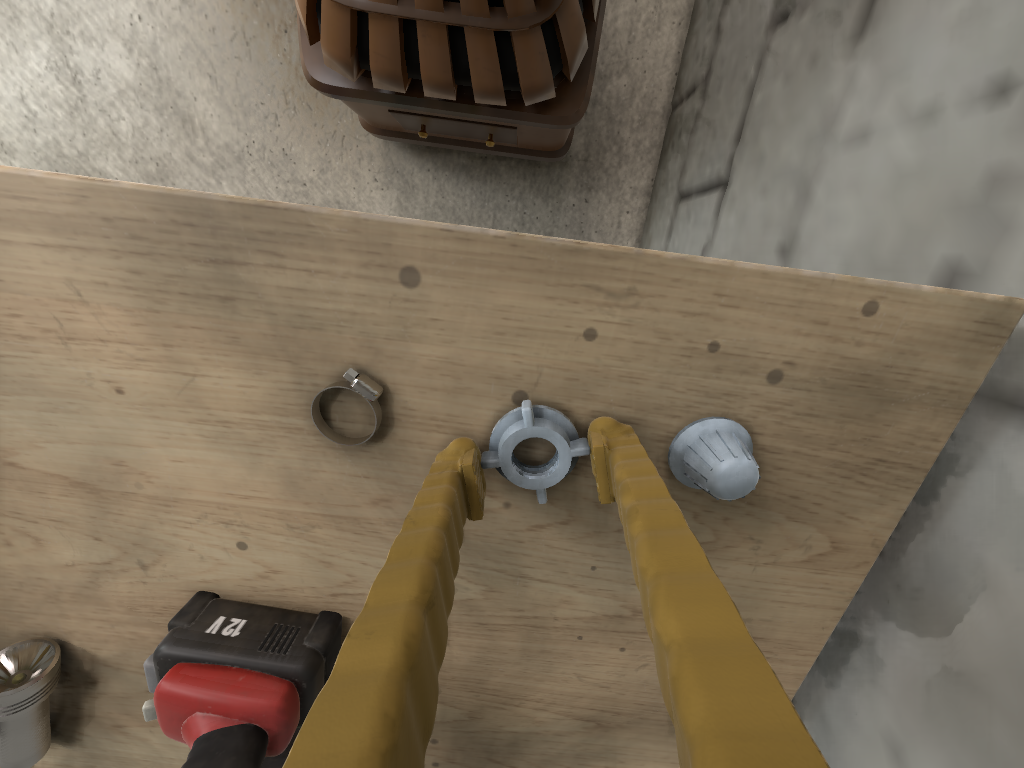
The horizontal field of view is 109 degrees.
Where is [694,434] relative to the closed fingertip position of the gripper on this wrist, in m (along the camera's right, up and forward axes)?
(0.102, 0.016, 0.007)

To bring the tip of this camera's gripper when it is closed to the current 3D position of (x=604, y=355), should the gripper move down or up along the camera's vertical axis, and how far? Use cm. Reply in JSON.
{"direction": "up", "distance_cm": 6.6}

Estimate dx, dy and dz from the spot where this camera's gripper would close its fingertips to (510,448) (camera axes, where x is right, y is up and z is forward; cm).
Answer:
(-1.6, 0.9, -0.8)

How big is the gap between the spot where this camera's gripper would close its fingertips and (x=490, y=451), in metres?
0.03

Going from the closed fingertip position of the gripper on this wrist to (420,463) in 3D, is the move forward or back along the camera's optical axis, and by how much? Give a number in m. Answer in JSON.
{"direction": "forward", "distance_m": 0.025}

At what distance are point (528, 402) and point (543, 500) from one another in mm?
65

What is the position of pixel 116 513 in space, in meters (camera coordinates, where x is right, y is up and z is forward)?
(-0.296, -0.097, 0.274)

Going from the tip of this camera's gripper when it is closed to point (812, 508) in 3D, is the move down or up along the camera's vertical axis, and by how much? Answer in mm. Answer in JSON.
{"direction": "down", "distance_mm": 40}

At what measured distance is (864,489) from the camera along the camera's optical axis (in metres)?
0.25

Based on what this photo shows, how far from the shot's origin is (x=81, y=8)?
883 millimetres

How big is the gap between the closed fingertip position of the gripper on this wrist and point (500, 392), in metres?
0.05

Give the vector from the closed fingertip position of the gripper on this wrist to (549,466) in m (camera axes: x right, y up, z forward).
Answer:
(0.009, -0.005, 0.006)

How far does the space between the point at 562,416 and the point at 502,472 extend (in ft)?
0.18

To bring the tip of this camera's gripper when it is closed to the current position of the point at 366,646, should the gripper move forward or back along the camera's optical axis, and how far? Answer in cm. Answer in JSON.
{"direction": "back", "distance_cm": 14.4}

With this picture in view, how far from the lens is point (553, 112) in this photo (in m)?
0.65

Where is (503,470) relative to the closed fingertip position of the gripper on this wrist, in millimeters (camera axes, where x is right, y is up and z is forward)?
(-20, -5, -3)

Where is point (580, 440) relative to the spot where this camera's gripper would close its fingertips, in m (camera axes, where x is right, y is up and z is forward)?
(0.028, 0.013, -0.001)

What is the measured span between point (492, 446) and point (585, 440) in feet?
0.19

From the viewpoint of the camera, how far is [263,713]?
9.69 inches

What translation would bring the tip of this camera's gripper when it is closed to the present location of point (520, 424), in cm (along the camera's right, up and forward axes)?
(-1.0, 2.4, -0.8)
